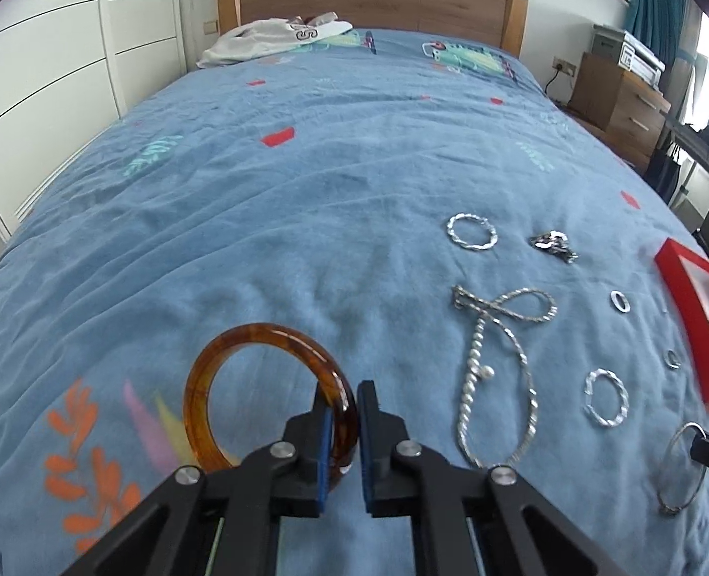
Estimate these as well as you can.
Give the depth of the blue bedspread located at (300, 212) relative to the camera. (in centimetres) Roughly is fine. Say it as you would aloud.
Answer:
Twenty-two centimetres.
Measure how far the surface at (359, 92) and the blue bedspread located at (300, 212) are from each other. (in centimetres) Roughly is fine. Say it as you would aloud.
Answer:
Thirty-five centimetres.
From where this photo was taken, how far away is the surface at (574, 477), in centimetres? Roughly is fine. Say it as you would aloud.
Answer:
Eleven centimetres.
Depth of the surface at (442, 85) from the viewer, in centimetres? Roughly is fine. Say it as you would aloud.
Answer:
Sixty centimetres.
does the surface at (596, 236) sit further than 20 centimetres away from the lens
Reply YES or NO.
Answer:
YES.
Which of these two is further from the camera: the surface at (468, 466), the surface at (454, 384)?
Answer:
The surface at (454, 384).
